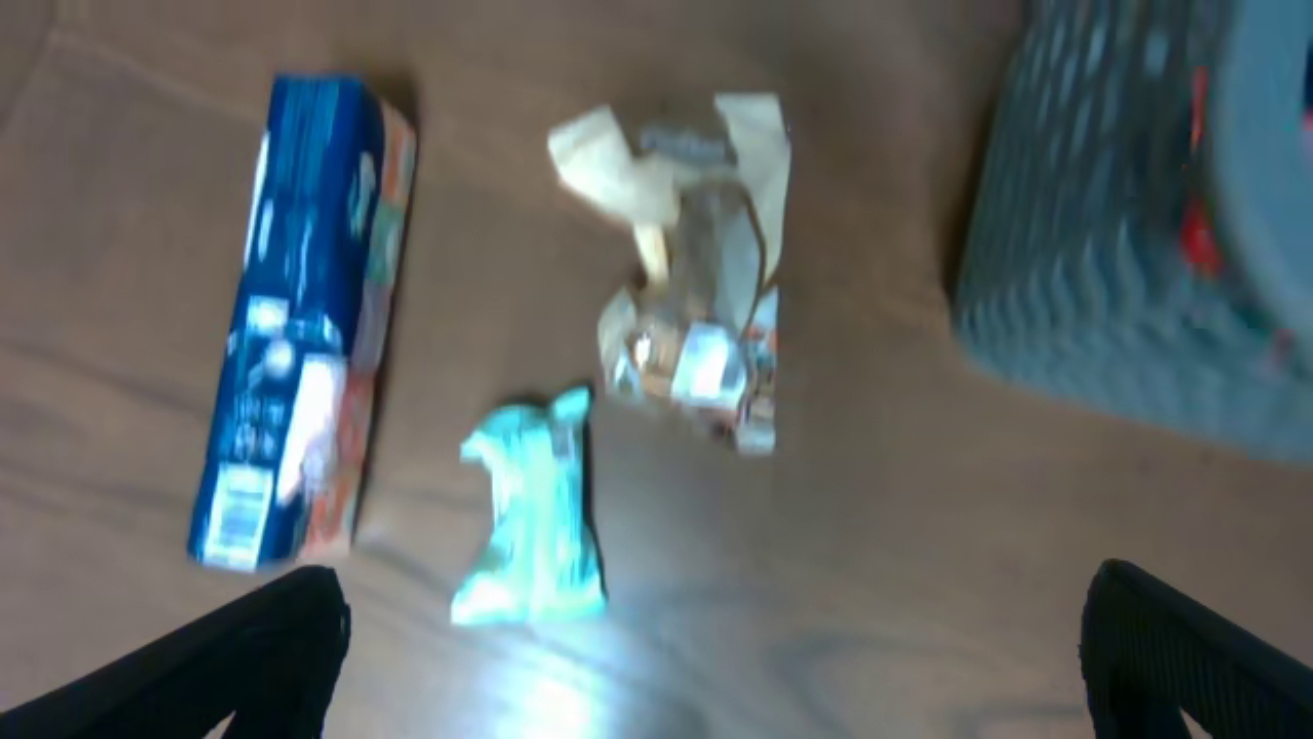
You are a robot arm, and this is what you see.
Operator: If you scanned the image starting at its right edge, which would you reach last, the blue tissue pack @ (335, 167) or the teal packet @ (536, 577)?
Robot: The blue tissue pack
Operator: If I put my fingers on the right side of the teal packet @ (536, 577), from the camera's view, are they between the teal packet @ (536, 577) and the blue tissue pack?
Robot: No
